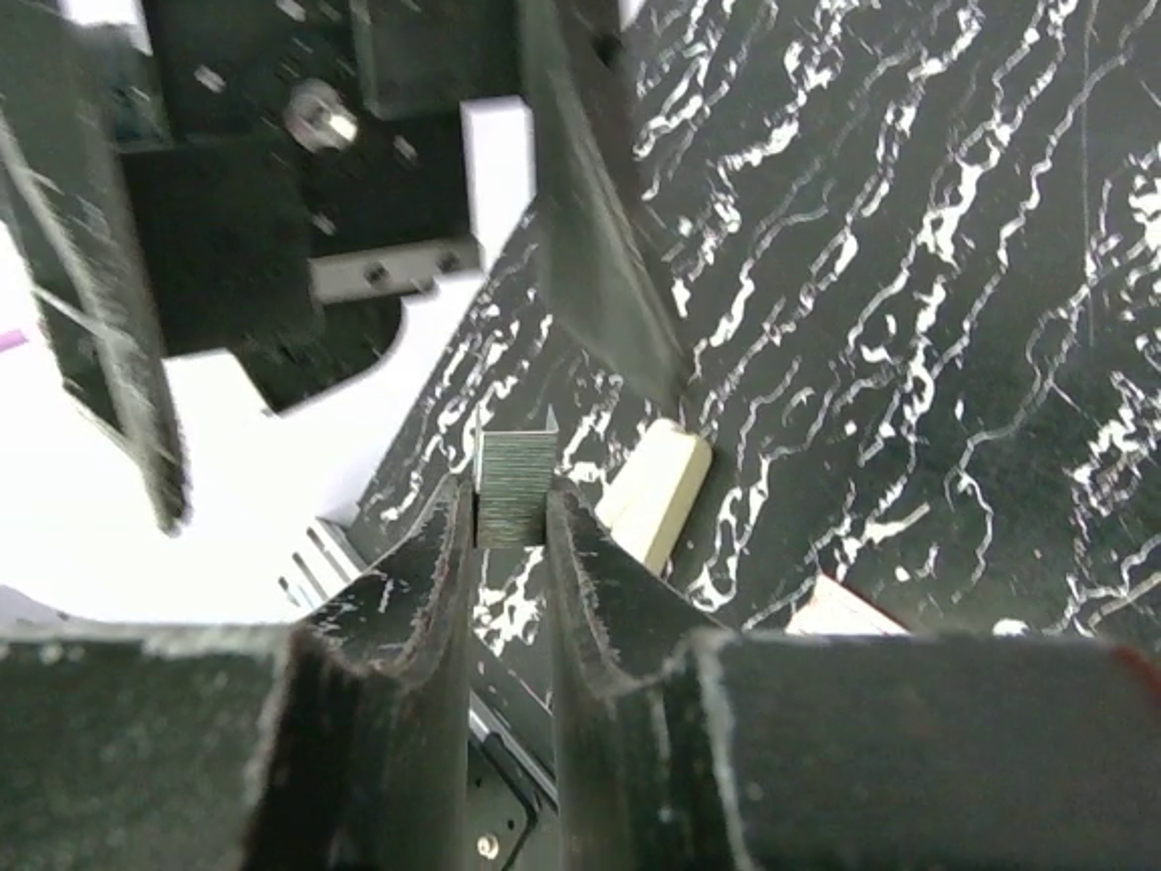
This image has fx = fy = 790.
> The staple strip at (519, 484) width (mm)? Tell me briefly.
Somewhere near 13 mm.
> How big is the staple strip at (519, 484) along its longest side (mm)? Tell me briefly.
My estimate is 20 mm.
